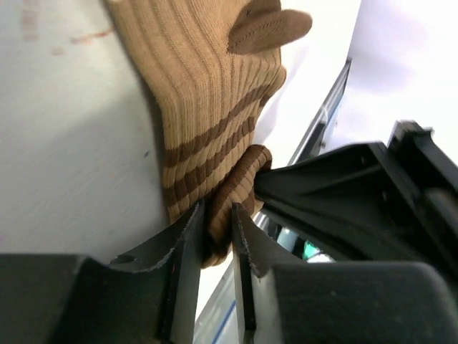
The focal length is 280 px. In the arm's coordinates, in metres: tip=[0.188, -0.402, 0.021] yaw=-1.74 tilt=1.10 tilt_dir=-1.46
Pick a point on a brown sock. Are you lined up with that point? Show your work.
Brown sock: pixel (205, 55)
Spot straight below the gripper: (216, 207)
Error right in the image ≈ -0.009 m
Error up in the image ≈ 0.079 m
Image right, in the arm's axes = (cos(yaw), sin(yaw)) = (cos(-1.74), sin(-1.74)) = (-0.168, -0.986)
Image up, in the arm's axes = (-sin(yaw), cos(yaw)) = (0.986, -0.168)
Move = error right × image right + error up × image up = -0.009 × (-0.168, -0.986) + 0.079 × (0.986, -0.168) = (0.079, -0.004) m
Goal = tip + move = (0.188, -0.402) + (0.079, -0.004) = (0.267, -0.406) m
Length of the move = √(0.079² + (-0.004)²) = 0.079 m
Lined up (within 0.02 m)? 0.079 ≥ 0.02, so no
